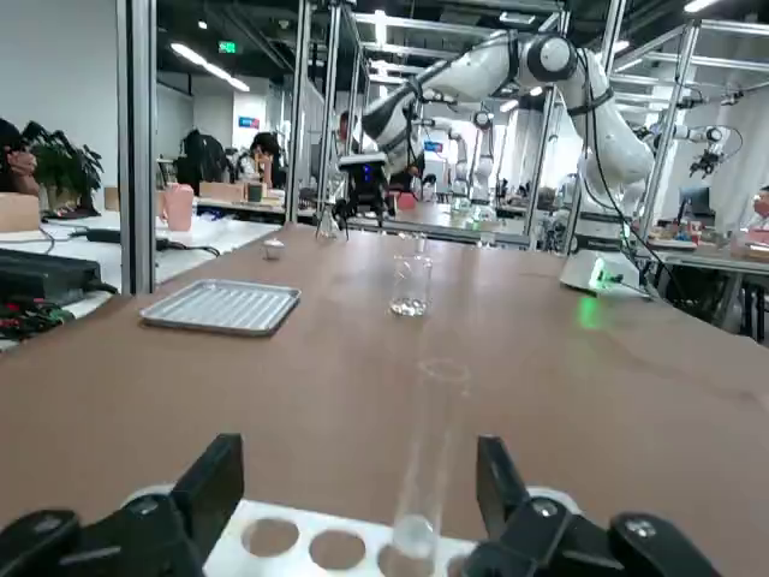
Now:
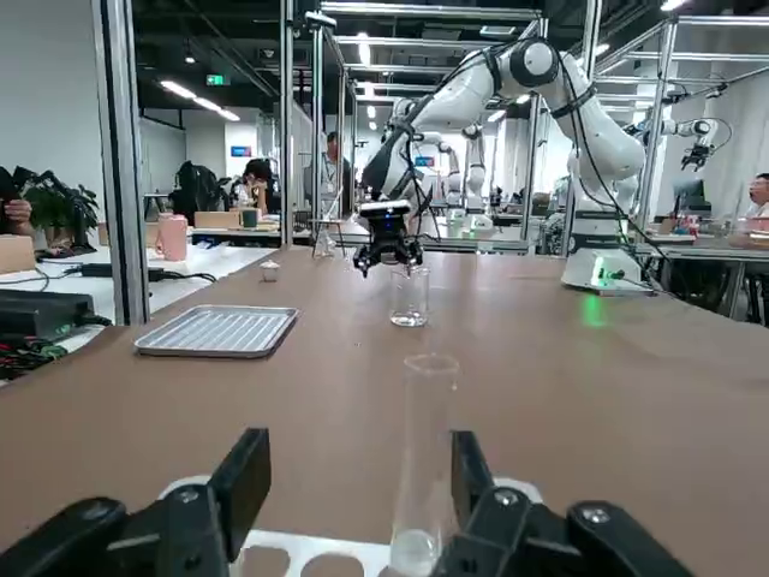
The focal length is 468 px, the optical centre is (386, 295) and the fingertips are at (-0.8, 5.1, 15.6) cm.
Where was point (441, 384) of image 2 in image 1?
[453, 389]
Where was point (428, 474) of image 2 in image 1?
[433, 465]
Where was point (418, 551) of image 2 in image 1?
[417, 531]
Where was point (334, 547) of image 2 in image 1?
[339, 524]
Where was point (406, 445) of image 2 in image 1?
[415, 439]
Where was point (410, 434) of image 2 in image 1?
[419, 432]
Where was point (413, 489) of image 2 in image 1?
[419, 480]
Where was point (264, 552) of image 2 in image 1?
[275, 523]
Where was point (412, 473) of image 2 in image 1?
[419, 465]
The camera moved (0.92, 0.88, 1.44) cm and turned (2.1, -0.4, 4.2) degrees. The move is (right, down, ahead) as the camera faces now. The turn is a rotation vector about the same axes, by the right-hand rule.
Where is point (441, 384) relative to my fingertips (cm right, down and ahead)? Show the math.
Same point in image 1: (453, 389)
Lens distortion: small
With the camera's turn undone = (453, 389) rotated by (-2.1, 0.4, -4.2) degrees = (464, 402)
Disparity in x = 464 - 441 = 23 px
Pixels from centre = 464 - 386 = 78 px
Depth = (focal length * move right - pixels from centre * move ahead) / disparity = (468 * 0.92 - 78 * 1.44) / 23 = (430.56 - 112.32) / 23 = 318.24 / 23 = 13.8 cm
Right of the camera = (x - centre x) * depth / focal length = (441 - 386) * 13.8 / 468 = 1.6 cm
Down from the camera = (y - centre y) * depth / focal length = (384 - 295) * 13.8 / 468 = 2.6 cm
From the fingertips = (right, down, depth) - fingertips = (1.6, 2.6, 13.8) - (-0.8, 5.1, 15.6) = (2.4, -2.5, -1.8) cm
Between the fingers? no
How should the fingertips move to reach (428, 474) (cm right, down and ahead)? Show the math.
Same point in image 1: (433, 465)
Lens distortion: small
With the camera's turn undone = (433, 465) rotated by (-2.1, 0.4, -4.2) degrees = (450, 481)
Disparity in x = 450 - 428 = 22 px
Pixels from centre = 450 - 386 = 64 px
Depth = (focal length * move right - pixels from centre * move ahead) / disparity = (468 * 0.92 - 64 * 1.44) / 22 = (430.56 - 92.16) / 22 = 338.4 / 22 = 15.4 cm
Right of the camera = (x - centre x) * depth / focal length = (428 - 386) * 15.4 / 468 = 1.4 cm
Down from the camera = (y - centre y) * depth / focal length = (474 - 295) * 15.4 / 468 = 5.9 cm
From the fingertips = (right, down, depth) - fingertips = (1.4, 5.9, 15.4) - (-0.8, 5.1, 15.6) = (2.2, 0.8, -0.2) cm
Between the fingers? maybe
